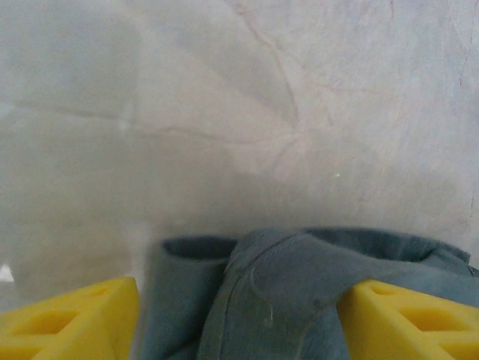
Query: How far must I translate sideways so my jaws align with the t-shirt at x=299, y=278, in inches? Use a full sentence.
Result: The horizontal offset in the image from the tool tip to the t-shirt at x=299, y=278 is 0.7 in right.
